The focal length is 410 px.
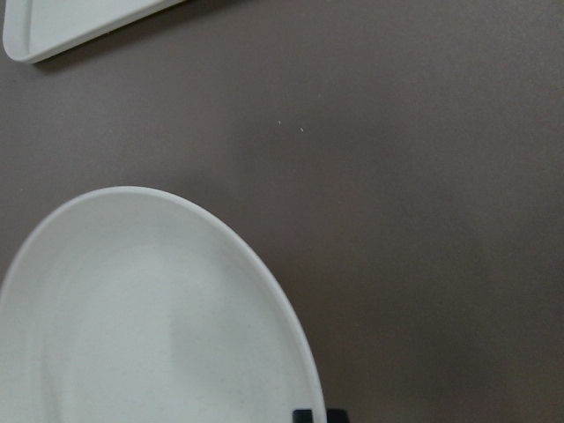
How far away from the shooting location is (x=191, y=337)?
21.1cm

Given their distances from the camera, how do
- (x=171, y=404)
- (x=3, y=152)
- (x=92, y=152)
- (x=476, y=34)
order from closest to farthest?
(x=476, y=34), (x=171, y=404), (x=92, y=152), (x=3, y=152)

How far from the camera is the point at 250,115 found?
0.769ft

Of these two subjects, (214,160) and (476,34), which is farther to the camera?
(214,160)

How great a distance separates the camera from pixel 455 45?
0.638 feet

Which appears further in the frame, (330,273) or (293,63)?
(293,63)

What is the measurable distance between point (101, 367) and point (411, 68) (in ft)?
0.753

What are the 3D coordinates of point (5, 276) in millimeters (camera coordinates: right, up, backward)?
(-202, -48, -296)

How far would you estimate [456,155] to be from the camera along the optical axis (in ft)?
0.608

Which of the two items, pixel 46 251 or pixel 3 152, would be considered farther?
pixel 3 152

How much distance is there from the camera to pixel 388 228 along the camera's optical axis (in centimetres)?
19.2

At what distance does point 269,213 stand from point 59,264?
0.121 m

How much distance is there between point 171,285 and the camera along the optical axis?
217mm

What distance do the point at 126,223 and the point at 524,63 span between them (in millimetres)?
208

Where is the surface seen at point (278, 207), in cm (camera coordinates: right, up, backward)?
(-0.3, 0.1, -21.7)

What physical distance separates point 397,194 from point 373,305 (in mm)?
53

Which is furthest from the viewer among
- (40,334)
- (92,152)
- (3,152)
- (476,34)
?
(3,152)

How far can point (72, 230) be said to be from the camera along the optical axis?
0.728 ft

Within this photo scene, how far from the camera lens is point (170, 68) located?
266 millimetres

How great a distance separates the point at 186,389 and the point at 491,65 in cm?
21.6

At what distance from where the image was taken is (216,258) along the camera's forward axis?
8.32 inches

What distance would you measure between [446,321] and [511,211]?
0.179ft

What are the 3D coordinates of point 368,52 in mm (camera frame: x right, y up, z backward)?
(44, 82, -212)
